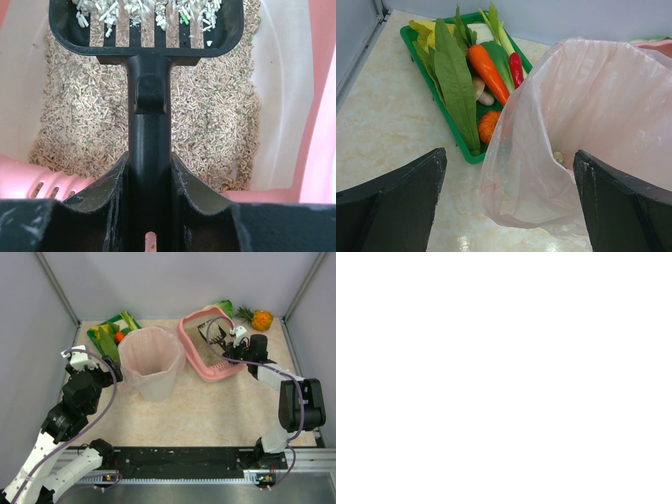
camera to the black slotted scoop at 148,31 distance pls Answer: 13.0 cm.
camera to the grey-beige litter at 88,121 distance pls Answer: 23.3 cm.
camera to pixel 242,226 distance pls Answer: 3.9 cm.
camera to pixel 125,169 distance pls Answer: 11.5 cm.
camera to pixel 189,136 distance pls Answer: 23.2 cm.
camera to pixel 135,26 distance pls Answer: 12.9 cm.
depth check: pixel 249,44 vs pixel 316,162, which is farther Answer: Pixel 249,44.
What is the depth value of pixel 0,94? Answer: 18.7 cm.
